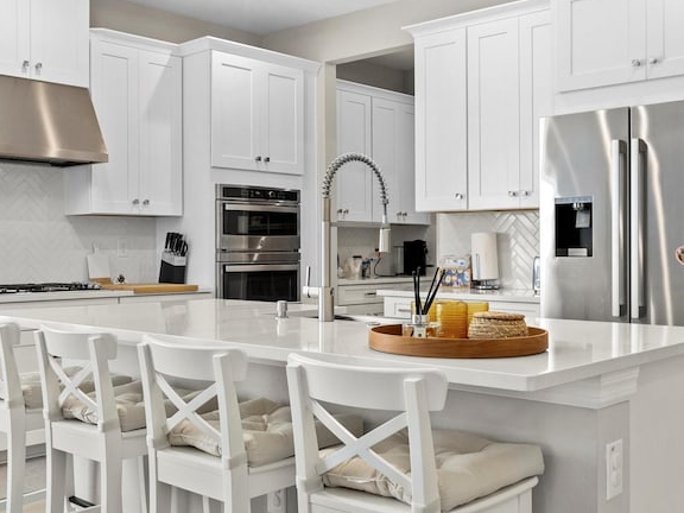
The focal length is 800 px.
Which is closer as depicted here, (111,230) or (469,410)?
(469,410)

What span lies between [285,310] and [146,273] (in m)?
2.96

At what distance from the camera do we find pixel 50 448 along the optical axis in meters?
2.42

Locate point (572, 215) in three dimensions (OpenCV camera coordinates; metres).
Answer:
(1.12, -0.20, 3.88)

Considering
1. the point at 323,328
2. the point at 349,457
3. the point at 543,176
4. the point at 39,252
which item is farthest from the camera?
the point at 39,252

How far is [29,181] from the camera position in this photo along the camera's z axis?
16.3 feet

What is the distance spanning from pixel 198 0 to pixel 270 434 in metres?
4.18

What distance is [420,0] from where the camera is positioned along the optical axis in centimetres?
533

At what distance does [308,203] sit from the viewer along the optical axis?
5872 mm

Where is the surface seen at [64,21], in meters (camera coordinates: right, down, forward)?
(-1.65, -1.39, 4.75)

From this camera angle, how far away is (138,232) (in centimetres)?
552

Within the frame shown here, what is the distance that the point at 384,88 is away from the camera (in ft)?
24.1

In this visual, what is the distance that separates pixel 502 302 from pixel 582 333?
222 cm

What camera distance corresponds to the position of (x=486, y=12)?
469 centimetres

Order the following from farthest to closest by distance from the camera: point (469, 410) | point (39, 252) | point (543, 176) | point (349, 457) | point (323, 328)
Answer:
point (39, 252) > point (543, 176) > point (323, 328) > point (469, 410) > point (349, 457)

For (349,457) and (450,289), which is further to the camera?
(450,289)

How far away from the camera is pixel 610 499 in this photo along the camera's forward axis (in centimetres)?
185

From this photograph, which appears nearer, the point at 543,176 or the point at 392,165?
the point at 543,176

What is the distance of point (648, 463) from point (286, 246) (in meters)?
3.86

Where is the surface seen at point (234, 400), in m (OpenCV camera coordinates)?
(-0.24, 0.33, 1.82)

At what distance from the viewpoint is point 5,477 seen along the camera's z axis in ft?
13.3

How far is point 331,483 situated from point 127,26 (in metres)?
4.47

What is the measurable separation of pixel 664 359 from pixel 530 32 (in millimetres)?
2907
